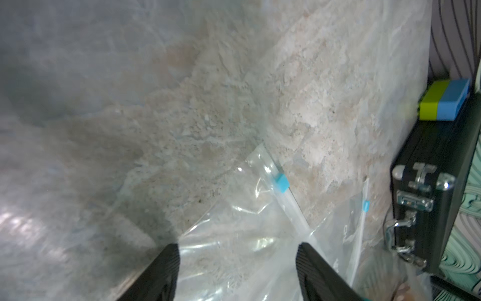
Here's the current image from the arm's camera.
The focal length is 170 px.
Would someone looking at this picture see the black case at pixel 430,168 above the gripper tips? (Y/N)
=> Y
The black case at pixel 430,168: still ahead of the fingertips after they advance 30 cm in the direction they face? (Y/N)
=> N
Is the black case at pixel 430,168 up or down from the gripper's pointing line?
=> down
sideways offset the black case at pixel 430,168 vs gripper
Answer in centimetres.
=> right: 27.0
